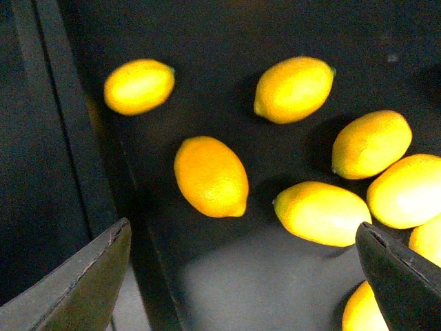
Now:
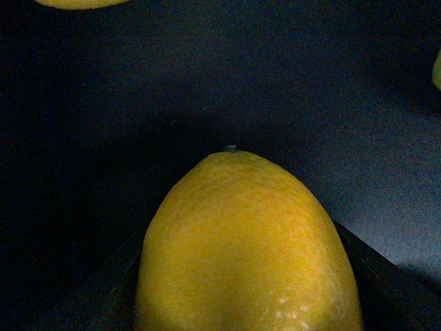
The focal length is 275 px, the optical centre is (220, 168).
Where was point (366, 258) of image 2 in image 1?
on the gripper
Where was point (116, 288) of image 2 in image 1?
on the gripper
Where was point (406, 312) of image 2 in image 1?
on the gripper
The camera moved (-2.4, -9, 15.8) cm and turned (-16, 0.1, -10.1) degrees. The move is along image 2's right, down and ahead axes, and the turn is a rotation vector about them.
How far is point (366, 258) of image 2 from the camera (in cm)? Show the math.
Match in image 1: it moves with the camera, so can't triangulate
Depth: about 7.6 cm
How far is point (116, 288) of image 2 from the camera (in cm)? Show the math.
Match in image 1: it moves with the camera, so can't triangulate
Depth: about 6.6 cm
